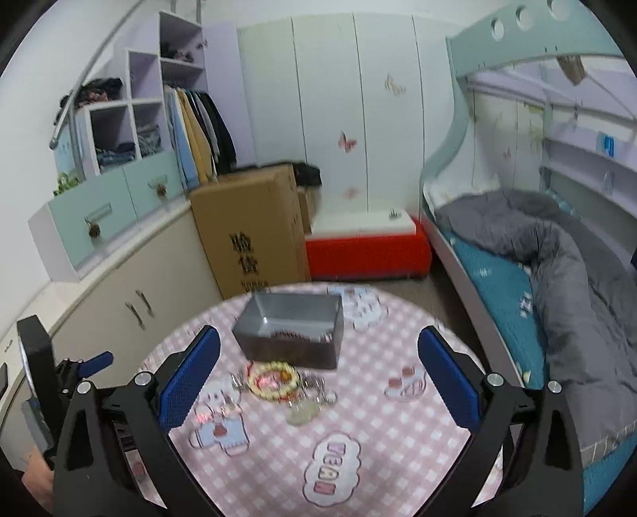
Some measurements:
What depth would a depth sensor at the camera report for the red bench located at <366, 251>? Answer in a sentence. In this image, the depth of the red bench located at <366, 251> is roughly 56.4 inches.
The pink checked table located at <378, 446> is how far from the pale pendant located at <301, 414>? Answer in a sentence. The pale pendant located at <301, 414> and the pink checked table located at <378, 446> are 4.1 inches apart.
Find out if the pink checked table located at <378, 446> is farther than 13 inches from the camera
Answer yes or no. No
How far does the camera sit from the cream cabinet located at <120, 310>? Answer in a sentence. The depth of the cream cabinet located at <120, 310> is 23.8 inches.
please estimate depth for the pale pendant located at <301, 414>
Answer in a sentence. The pale pendant located at <301, 414> sits 10.3 inches from the camera.
